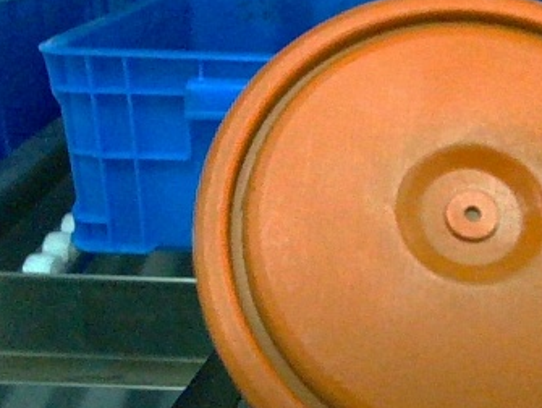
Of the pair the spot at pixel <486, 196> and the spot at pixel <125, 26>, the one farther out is the spot at pixel <125, 26>.
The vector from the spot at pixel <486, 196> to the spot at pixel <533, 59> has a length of 1.5cm.
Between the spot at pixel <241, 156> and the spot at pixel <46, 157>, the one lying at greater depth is the spot at pixel <46, 157>.
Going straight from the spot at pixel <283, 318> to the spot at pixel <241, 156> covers 1.7cm.
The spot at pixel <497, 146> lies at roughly 6.3cm from the camera.
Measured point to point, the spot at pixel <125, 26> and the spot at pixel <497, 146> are 60.4cm apart.
